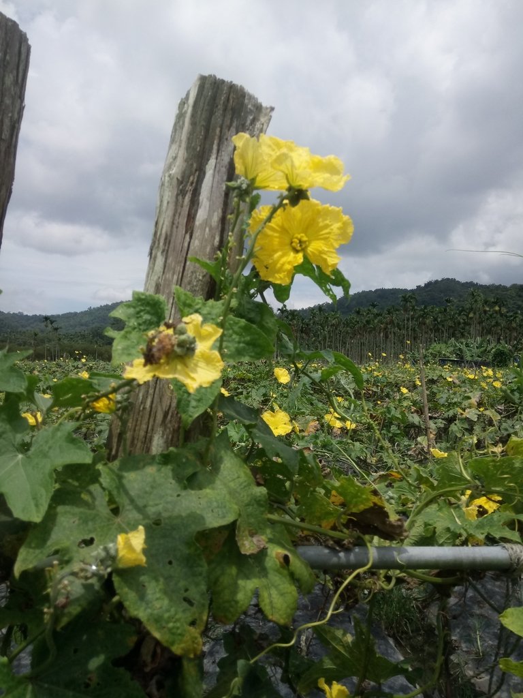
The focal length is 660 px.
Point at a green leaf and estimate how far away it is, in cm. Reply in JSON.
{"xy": [168, 547], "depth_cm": 54.7}
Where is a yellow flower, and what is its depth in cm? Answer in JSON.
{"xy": [285, 164], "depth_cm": 59.4}
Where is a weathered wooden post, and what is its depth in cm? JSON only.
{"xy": [190, 229], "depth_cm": 80.7}
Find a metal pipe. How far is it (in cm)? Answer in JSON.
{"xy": [408, 557], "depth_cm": 63.3}
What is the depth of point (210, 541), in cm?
61.5
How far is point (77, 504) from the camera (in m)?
0.56
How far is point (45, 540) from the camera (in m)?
0.53
